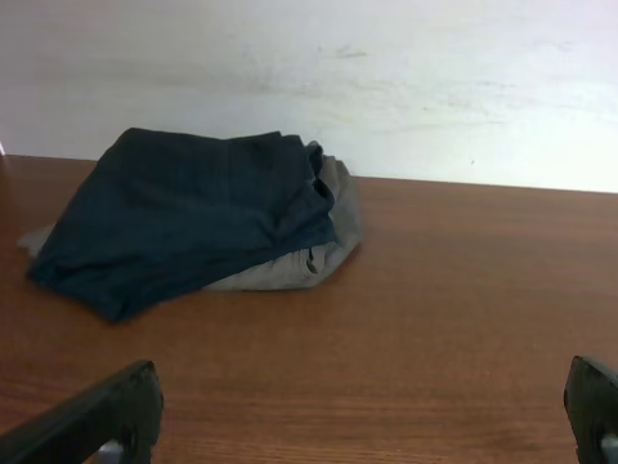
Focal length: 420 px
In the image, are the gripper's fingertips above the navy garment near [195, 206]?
No.
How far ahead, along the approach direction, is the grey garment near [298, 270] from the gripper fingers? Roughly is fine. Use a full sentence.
The along-axis distance from the fingertips to the grey garment near [298, 270] works out to 246 millimetres.
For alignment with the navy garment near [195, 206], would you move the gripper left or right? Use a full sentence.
To line up with the navy garment near [195, 206], the gripper must shift left.
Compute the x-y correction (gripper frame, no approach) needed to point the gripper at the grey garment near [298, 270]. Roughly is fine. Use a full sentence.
The alignment correction needed for the grey garment near [298, 270] in the end effector's frame is 60 millimetres left and 119 millimetres down.
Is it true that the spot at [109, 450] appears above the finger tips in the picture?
No.
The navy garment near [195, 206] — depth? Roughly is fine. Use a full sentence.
Seen from the camera, the navy garment near [195, 206] lies at a depth of 398 millimetres.
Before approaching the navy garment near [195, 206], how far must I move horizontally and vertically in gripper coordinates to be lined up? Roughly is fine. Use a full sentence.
In gripper coordinates, pointing the fingers straight at the navy garment near [195, 206] calls for a shift of 164 millimetres left and 81 millimetres down.
